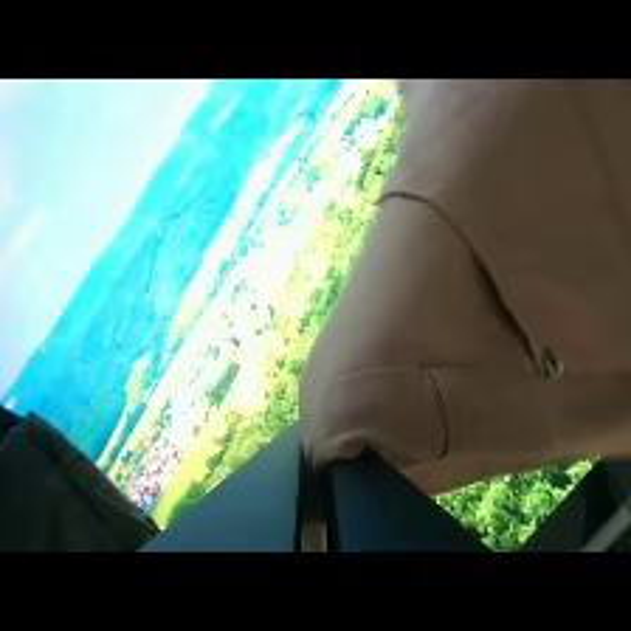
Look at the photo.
How far does the spot at pixel (77, 145) sit from the spot at pixel (207, 181) in cm? A rough figure will do.
15 cm

is the camera less than 40 cm away from the spot at pixel (80, 525)
Yes or no?
No

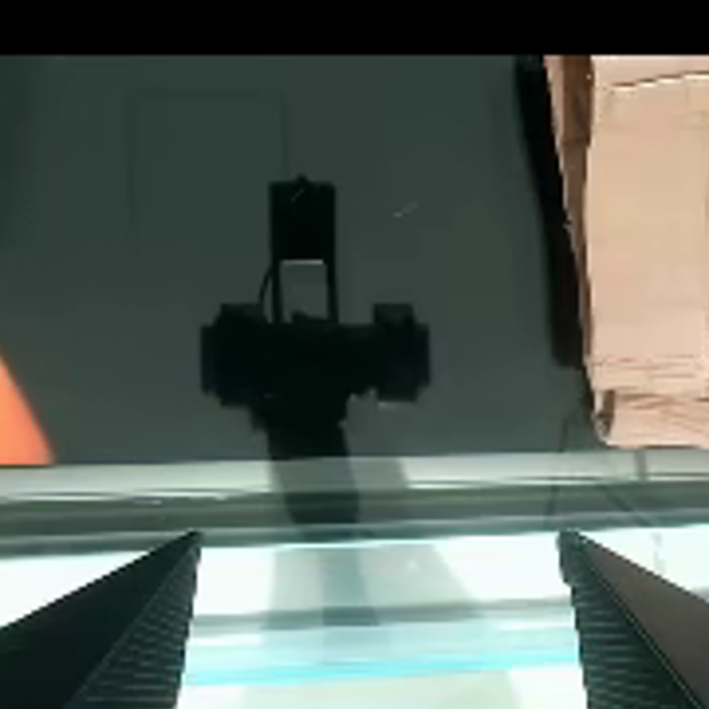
How far does the spot at pixel (336, 506) sit from the spot at pixel (415, 206) in cm? A rough figure will do.
12 cm

is the camera less than 80 cm away from the spot at pixel (403, 687)
Yes or no?
Yes

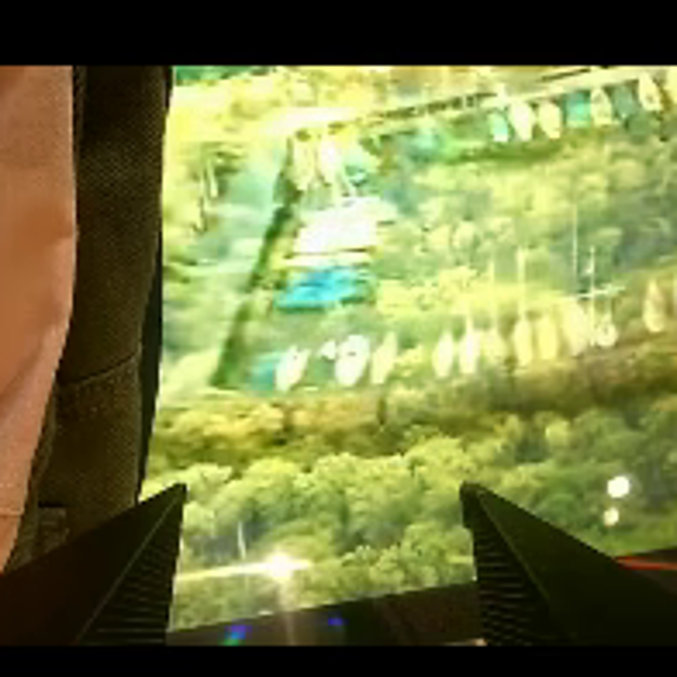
How far does the spot at pixel (488, 347) sit from the spot at pixel (219, 502) in cm? A rough figure will do.
15 cm

is the camera less than 30 cm away from the spot at pixel (1, 274)
Yes or no?
Yes

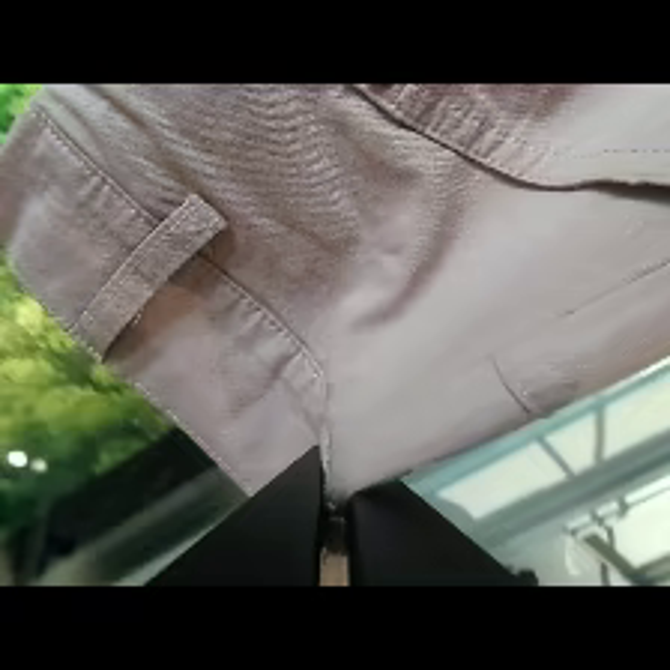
How far does the spot at pixel (171, 495) sit from the spot at pixel (198, 480) in cm? A rough figure will do.
2 cm

is the camera less than 20 cm away from the spot at pixel (46, 399)
Yes or no?
No

